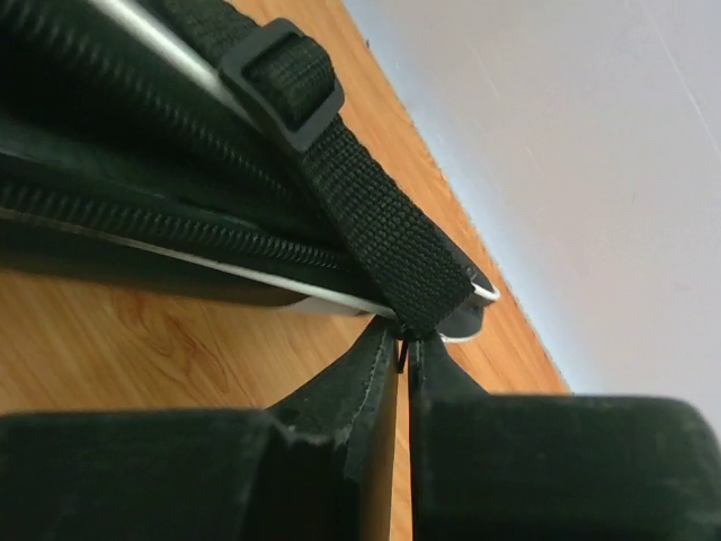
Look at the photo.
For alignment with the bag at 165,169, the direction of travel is left.
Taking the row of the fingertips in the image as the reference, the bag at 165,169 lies above it.
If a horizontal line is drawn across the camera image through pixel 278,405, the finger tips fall above it.
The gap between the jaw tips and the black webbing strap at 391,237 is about 1.9 inches.
